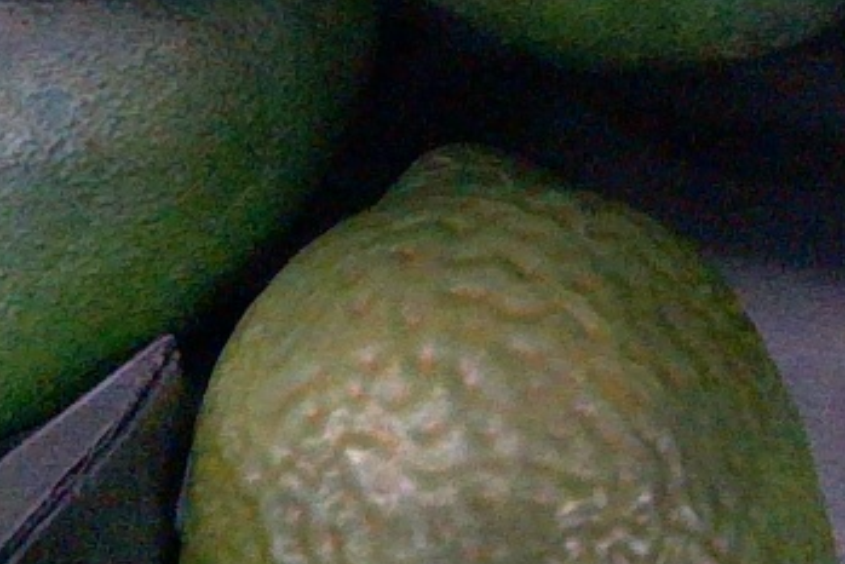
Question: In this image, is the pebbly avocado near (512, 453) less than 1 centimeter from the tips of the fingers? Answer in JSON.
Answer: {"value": false}

